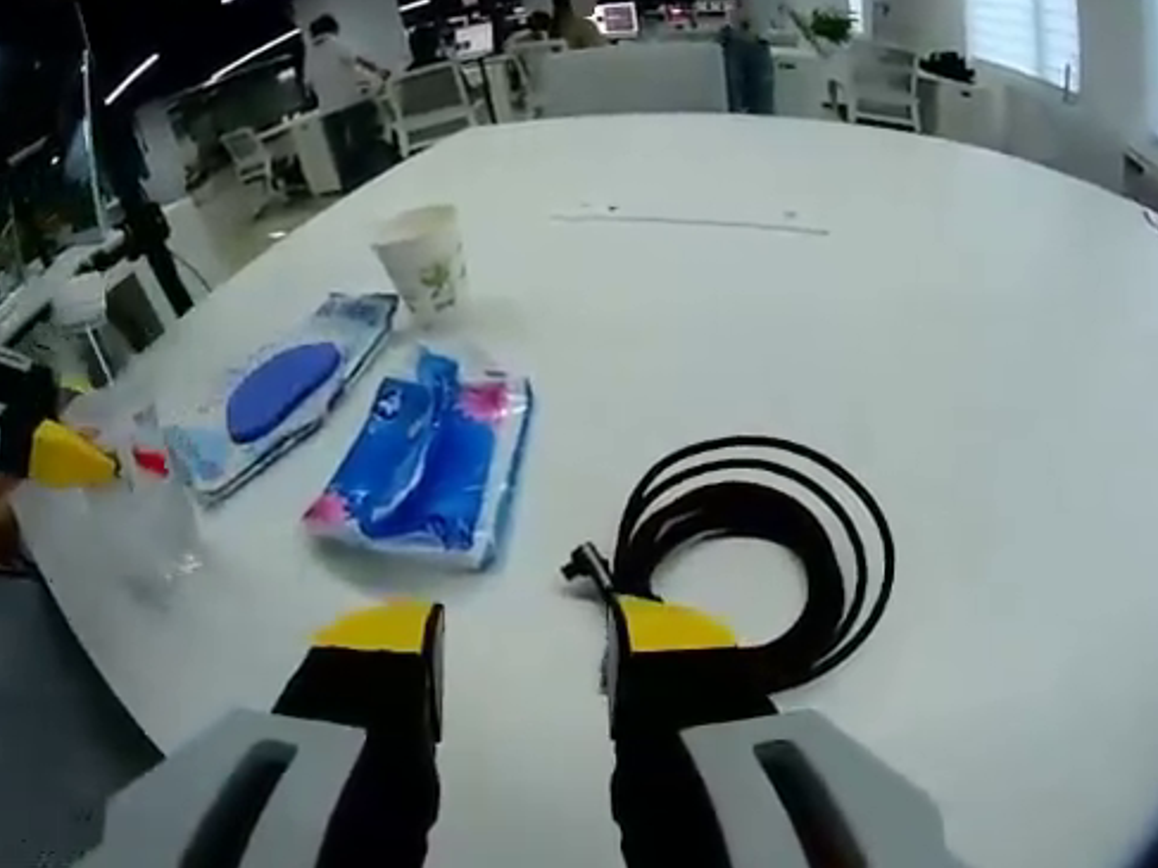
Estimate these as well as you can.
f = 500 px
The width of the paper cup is 57 millimeters.
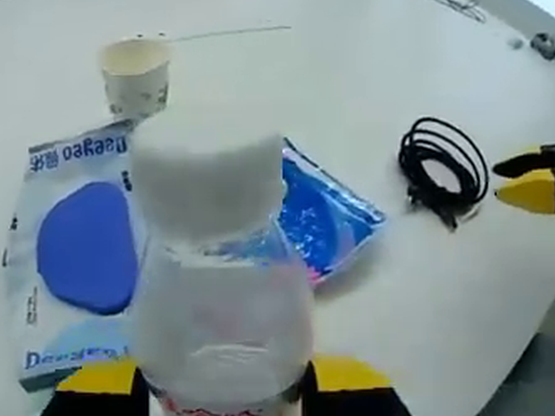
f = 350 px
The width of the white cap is 26 millimeters.
